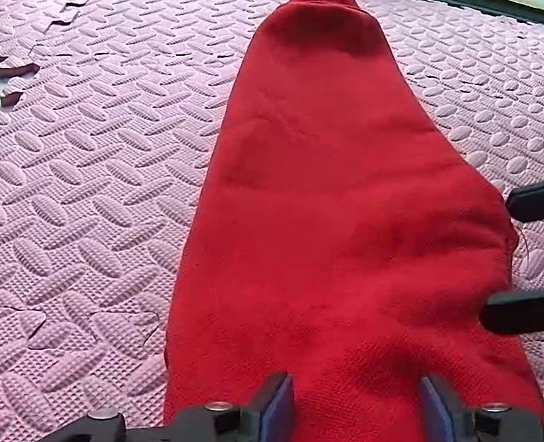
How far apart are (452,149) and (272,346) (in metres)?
0.18

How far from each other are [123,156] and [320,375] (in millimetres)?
225

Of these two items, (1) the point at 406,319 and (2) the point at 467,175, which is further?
(2) the point at 467,175

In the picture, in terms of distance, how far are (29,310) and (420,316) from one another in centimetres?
18.0

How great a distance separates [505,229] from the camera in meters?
0.26

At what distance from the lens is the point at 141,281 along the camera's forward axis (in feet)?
0.84

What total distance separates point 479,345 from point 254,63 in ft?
0.89

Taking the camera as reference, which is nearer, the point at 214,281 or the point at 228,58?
the point at 214,281

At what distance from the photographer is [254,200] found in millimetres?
268

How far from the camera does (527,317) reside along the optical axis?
0.17 meters

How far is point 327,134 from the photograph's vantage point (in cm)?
31.6

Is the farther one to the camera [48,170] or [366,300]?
[48,170]

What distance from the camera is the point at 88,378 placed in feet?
0.69

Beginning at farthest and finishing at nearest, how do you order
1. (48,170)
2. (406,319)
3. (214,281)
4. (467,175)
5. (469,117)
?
(469,117) → (48,170) → (467,175) → (214,281) → (406,319)

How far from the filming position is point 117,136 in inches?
13.94

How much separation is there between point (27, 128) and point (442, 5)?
0.59m

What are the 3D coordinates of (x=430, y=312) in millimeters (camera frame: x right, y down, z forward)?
(60, 35, 193)

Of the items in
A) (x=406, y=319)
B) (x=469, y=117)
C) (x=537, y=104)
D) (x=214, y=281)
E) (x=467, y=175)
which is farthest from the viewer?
(x=537, y=104)

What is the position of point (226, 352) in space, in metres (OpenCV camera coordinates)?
(-0.017, 0.046, 0.185)

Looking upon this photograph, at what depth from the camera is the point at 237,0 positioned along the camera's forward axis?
58.3 centimetres

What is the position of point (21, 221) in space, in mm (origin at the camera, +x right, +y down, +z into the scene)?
(-144, -2, 281)

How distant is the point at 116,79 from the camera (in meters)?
0.42

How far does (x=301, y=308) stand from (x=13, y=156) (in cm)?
23.8
